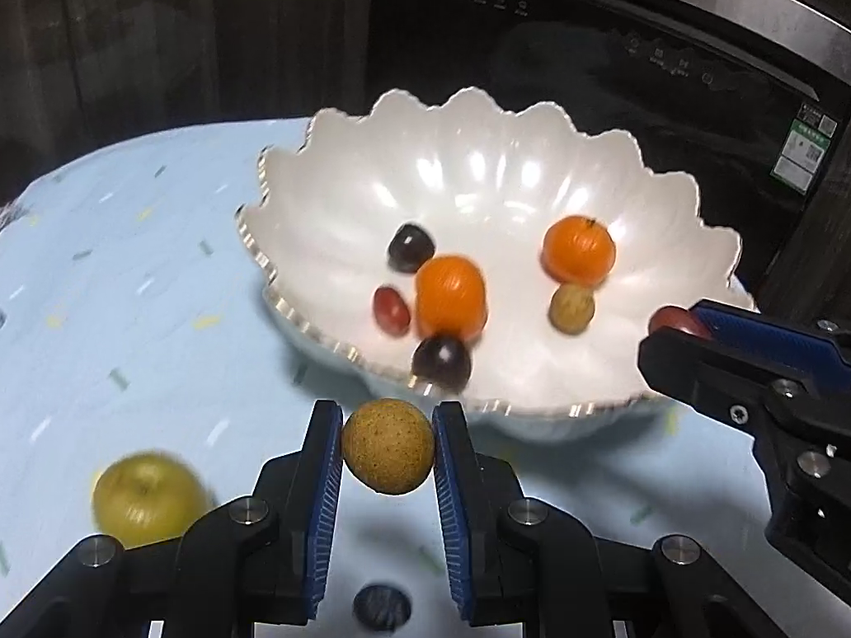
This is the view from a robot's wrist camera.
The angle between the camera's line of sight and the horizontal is 46°.
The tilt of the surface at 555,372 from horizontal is 7°.
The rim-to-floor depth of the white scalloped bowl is 6.1 cm.
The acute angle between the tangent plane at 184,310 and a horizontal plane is 0°.
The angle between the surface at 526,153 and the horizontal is 48°.
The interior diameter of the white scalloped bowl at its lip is 27.3 cm.
